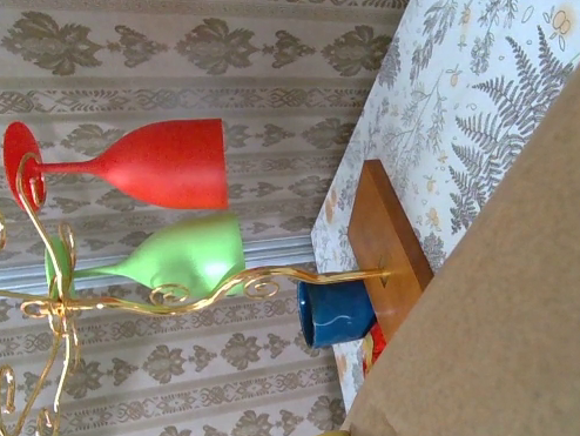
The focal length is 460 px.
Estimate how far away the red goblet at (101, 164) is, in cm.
35.3
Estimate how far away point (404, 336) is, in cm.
7.7
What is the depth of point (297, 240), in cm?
89.9
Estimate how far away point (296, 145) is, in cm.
59.7
